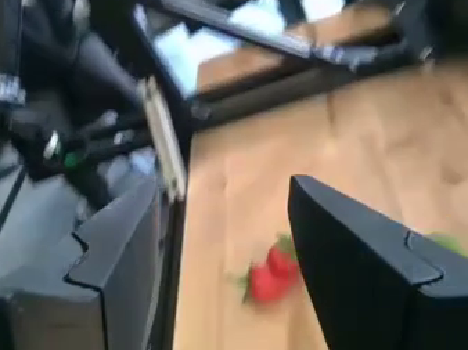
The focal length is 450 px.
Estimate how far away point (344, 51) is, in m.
0.550
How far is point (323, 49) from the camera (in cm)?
54.3
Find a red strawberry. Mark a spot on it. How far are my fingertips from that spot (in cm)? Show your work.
Where the fingertips would meet: pixel (232, 191), depth ≈ 10.9 cm
Red strawberry: pixel (283, 255), depth ≈ 39.7 cm
Ahead = object depth - fingertip depth = 39.7 - 10.9 = 28.8 cm
Right of the fingertips ≈ 7.3 cm
Down from the fingertips ≈ 10.6 cm
Total distance = √(ahead² + right² + down²) = √(28.8² + 7.3² + 10.6²) = 31.5 cm
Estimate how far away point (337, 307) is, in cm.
8.0
